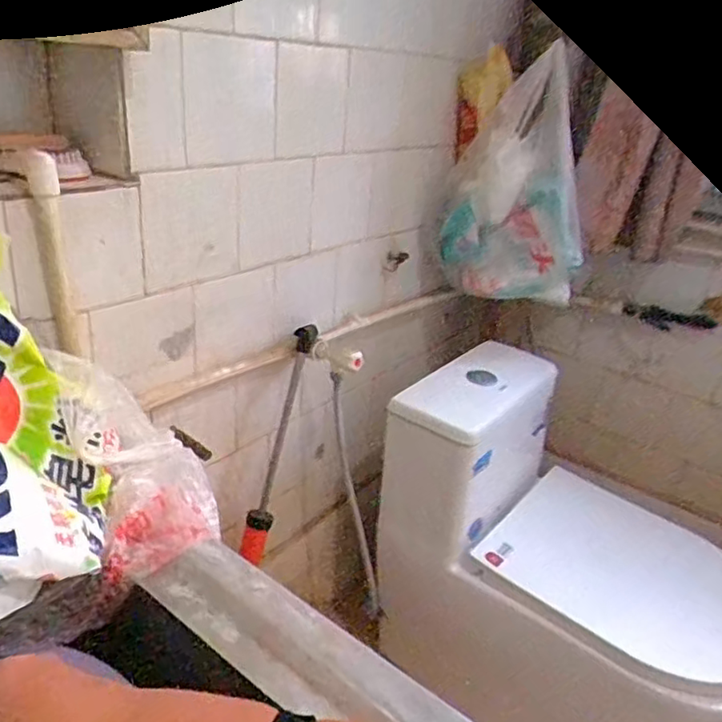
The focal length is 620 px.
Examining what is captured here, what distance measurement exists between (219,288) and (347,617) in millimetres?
808

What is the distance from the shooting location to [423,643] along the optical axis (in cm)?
122.1

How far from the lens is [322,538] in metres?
1.291

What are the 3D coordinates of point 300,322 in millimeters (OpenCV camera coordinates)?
(-97, -61, 989)

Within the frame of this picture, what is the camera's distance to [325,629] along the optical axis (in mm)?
478

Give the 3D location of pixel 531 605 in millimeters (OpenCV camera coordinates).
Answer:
(279, 399, 1007)

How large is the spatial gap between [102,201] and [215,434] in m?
0.389

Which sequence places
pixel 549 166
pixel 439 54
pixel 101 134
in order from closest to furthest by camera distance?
pixel 101 134 → pixel 549 166 → pixel 439 54

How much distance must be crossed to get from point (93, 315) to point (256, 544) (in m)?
0.481

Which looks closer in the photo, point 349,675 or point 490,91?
point 349,675

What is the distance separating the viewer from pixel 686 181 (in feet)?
2.814

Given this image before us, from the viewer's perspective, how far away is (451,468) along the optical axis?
989 millimetres

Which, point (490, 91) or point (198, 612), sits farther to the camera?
point (490, 91)

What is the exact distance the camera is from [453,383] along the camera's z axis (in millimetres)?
1089

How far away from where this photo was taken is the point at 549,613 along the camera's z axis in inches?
39.27

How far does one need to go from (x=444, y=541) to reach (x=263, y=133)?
0.708m

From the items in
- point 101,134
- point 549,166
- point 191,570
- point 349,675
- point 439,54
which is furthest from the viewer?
point 439,54

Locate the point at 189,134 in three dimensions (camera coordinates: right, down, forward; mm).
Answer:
(-201, -266, 722)

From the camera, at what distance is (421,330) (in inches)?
48.19

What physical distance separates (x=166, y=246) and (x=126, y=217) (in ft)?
0.220

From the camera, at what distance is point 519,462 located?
1.322m

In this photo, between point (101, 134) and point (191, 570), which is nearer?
point (191, 570)

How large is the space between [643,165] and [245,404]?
28.23 inches
